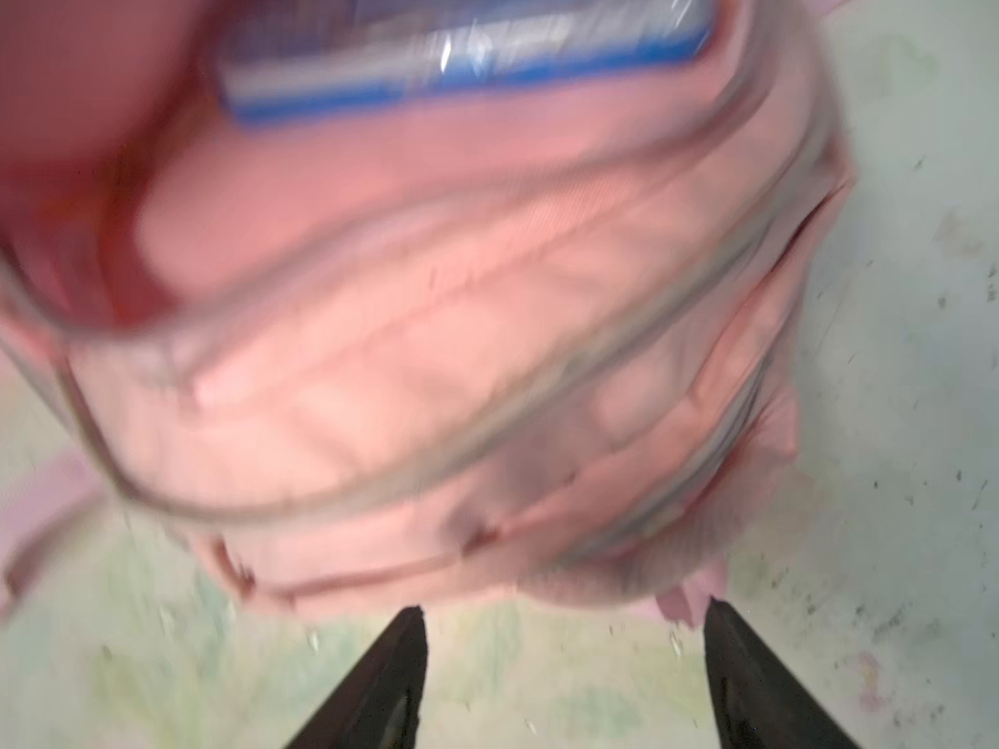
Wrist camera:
Query: Which way in the image, up or down, should the robot move the pink strap at pixel [48, 499] to put it at the bag at pixel [411, 345]? Answer in JSON.
Result: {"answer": "up"}
Query: Horizontal direction for moving the bag at pixel [411, 345] to the pink strap at pixel [48, 499]? (left/right)
Answer in JSON.
Result: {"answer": "left"}
Query: If the bag at pixel [411, 345] is the reference, is the pink strap at pixel [48, 499] closer to the camera or farther away? Answer in JSON.
Result: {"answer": "farther"}
